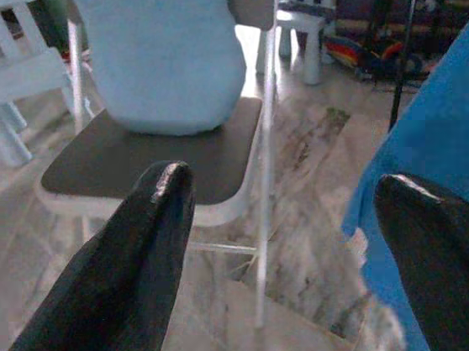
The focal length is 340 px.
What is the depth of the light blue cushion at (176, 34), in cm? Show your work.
Real size ≈ 25.5 cm
Edges: (92, 53), (234, 22)
Apparent size = sqrt((234 - 92)^2 + (53 - 22)^2) = 145 px
Distance from the camera = focal length * real size / apparent size = 340 * 25.5 / 145 = 59.8 cm
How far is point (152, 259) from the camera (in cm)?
6.7
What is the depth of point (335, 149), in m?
1.247
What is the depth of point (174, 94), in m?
0.618
